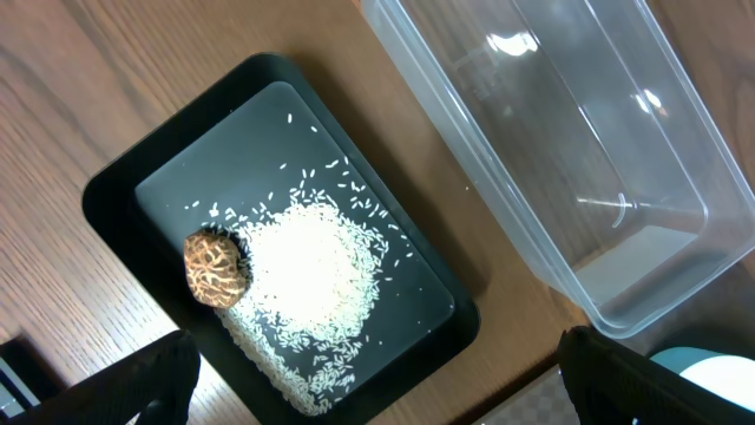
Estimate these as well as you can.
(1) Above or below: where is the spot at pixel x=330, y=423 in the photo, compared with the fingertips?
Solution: In the photo, the spot at pixel x=330, y=423 is below the fingertips.
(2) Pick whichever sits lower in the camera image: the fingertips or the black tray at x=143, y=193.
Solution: The fingertips are lower in the camera image.
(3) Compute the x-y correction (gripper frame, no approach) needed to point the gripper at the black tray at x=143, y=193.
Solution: In gripper coordinates, pointing the fingers straight at the black tray at x=143, y=193 calls for a shift of 19.5 cm left and 5.0 cm down.
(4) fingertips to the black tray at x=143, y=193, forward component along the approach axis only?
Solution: Something like 21.6 cm.
